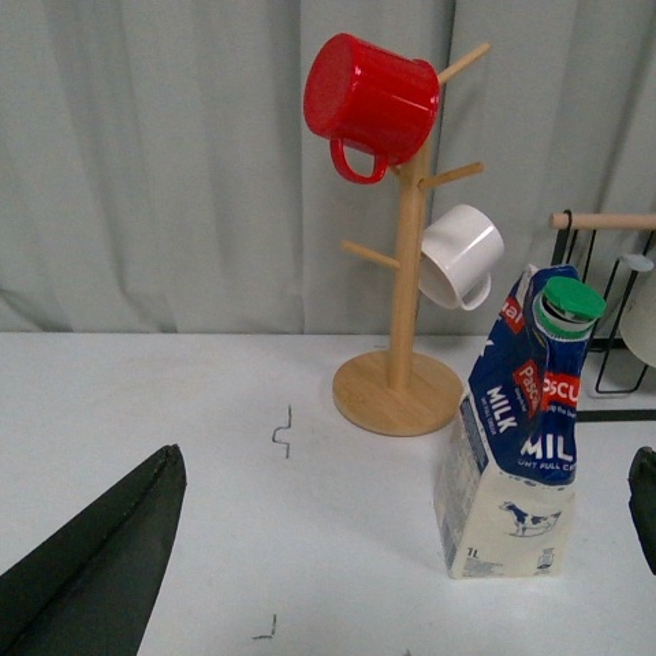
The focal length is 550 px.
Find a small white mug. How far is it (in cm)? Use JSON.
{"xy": [459, 256], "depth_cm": 46.0}
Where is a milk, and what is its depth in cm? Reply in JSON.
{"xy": [517, 459], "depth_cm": 29.4}
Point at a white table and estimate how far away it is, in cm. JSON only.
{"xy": [116, 397], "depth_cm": 53.5}
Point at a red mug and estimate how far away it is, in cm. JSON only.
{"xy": [372, 97], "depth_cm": 34.7}
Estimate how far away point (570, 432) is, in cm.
28.6
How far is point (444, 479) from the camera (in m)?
0.41
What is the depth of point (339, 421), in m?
0.51
